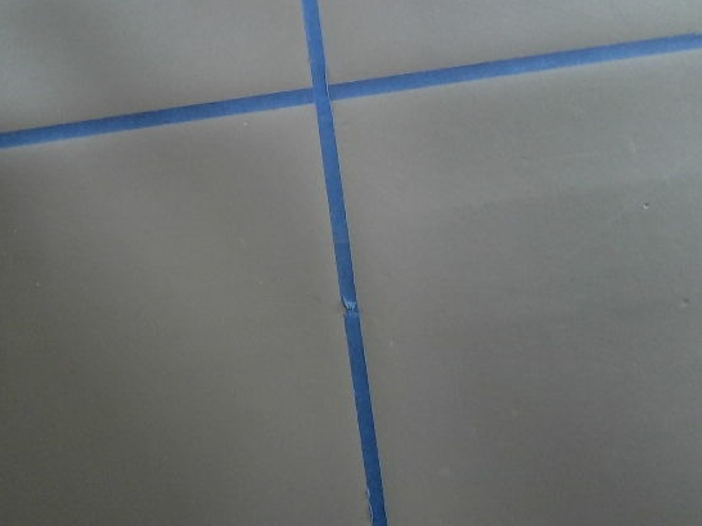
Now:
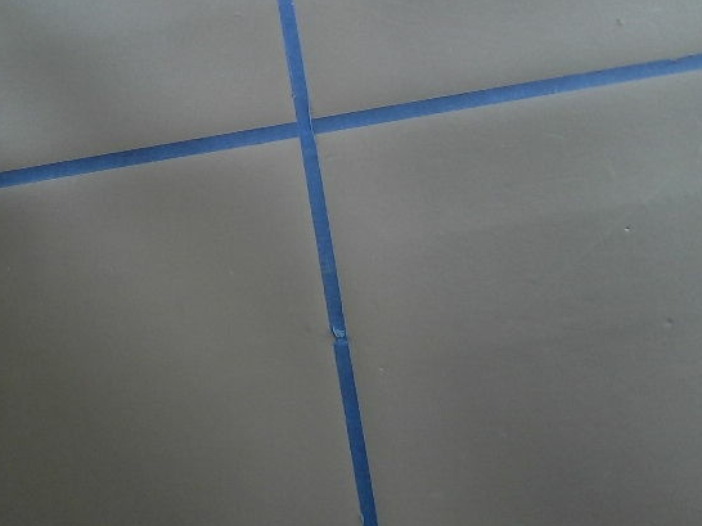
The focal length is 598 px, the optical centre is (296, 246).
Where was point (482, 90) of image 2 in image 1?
[503, 60]
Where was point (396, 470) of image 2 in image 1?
[404, 444]
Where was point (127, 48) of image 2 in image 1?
[141, 7]
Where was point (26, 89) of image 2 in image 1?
[36, 47]
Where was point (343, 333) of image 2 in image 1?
[354, 305]
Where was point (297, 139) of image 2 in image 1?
[313, 105]
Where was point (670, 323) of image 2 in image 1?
[687, 303]
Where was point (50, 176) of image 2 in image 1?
[59, 137]
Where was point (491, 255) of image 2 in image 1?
[507, 229]
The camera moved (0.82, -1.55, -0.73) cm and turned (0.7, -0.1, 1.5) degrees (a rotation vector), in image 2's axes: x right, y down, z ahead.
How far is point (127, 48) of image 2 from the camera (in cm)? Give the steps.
Same point in image 1: (141, 7)
Lens distortion: small
Without the rotation = (141, 7) rotated by (-0.7, 0.1, -1.5) degrees = (137, 20)
Shift in y = 20 - 48 = -28 px
Pixels from centre = 20 - 246 = -226 px
Depth = (focal length * move down - pixels from centre * move ahead) / shift = (598 * (-1.55) - (-226) * (-0.73)) / (-28) = (-926.9 - 164.98) / (-28) = -1091.88 / (-28) = 39.0 cm
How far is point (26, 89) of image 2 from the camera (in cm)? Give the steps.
Same point in image 1: (36, 47)
Lens distortion: small
Without the rotation = (36, 47) rotated by (-0.7, 0.1, -1.5) degrees = (33, 62)
Shift in y = 62 - 89 = -27 px
Pixels from centre = 62 - 246 = -184 px
Depth = (focal length * move down - pixels from centre * move ahead) / shift = (598 * (-1.55) - (-184) * (-0.73)) / (-27) = (-926.9 - 134.32) / (-27) = -1061.22 / (-27) = 39.3 cm
